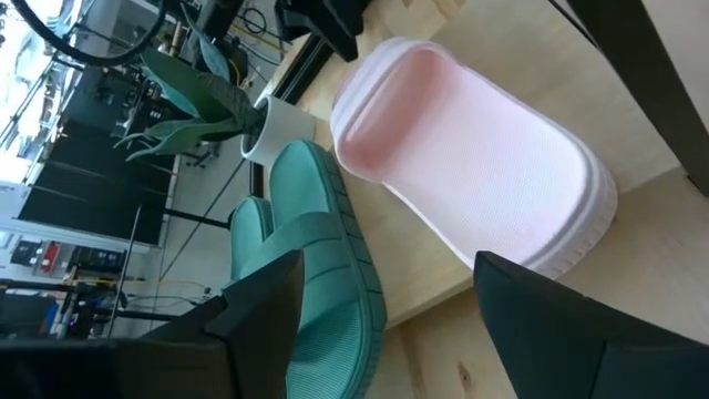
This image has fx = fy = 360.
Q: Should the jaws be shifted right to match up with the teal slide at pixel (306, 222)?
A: No.
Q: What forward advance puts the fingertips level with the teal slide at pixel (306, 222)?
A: 6.3 in.
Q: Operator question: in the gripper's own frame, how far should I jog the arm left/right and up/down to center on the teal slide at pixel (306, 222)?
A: Left 2.0 in; down 2.1 in.
